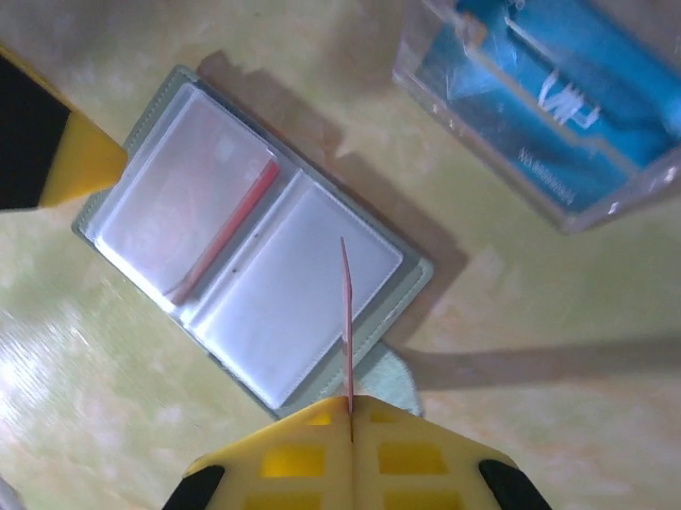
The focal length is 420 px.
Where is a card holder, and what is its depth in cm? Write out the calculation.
Location: (218, 220)
Endpoints: (178, 323), (309, 165)
Span in pixels = sqrt((309 - 178)^2 + (323 - 165)^2) = 205 px
Physical span ≈ 10.0 cm
Distance from the camera = focal length * physical span / span in pixels = 420 * 10.0 / 205 = 20.5 cm
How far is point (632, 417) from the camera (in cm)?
16.9
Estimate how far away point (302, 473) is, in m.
0.071
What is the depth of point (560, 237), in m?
0.172
